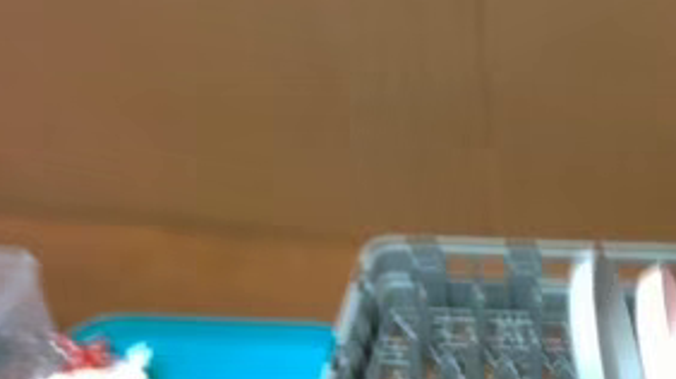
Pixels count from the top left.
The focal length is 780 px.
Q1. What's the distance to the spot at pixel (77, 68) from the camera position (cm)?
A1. Approximately 94.3 centimeters.

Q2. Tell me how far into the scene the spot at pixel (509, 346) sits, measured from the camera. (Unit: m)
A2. 0.730 meters, roughly.

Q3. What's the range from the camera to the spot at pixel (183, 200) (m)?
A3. Close to 1.003 meters.

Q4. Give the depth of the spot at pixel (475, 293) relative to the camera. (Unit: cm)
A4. The camera is 75.4 centimeters from the spot at pixel (475, 293).

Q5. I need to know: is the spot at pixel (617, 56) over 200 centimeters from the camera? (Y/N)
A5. N.

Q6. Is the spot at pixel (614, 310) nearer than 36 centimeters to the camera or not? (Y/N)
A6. N.

